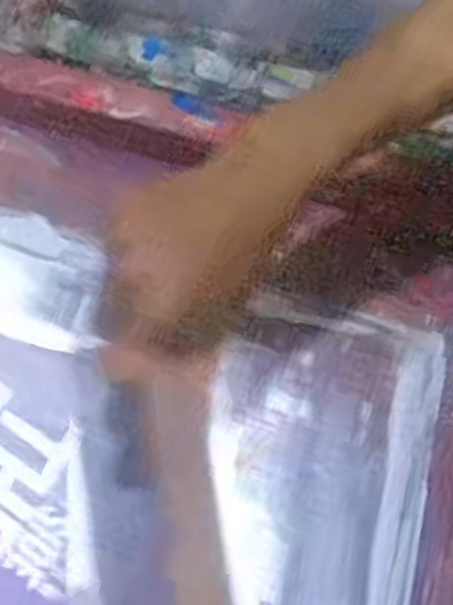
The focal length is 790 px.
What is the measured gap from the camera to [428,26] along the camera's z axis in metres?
0.404

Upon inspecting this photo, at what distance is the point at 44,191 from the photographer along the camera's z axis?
0.551 meters

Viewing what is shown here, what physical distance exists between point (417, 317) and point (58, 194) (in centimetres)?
25.5

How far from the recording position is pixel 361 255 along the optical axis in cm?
52.5

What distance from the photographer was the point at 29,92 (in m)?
0.539

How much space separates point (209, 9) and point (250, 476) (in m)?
0.325

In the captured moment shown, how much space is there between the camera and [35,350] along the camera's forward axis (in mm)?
524

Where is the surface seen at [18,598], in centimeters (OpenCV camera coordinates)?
(-12.0, 16.4, 48.8)

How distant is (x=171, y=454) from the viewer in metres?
0.511

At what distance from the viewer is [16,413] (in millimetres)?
514

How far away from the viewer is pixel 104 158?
543mm

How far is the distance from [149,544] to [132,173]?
9.12 inches

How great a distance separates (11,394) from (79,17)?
0.287 metres

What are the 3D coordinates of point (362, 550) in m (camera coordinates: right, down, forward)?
(0.078, 0.139, 0.503)

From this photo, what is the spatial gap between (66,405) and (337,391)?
169mm

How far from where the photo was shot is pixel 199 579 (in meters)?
0.490

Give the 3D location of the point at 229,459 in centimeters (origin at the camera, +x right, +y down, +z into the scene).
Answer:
(0.1, 9.0, 50.3)

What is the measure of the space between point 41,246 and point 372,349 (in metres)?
0.229
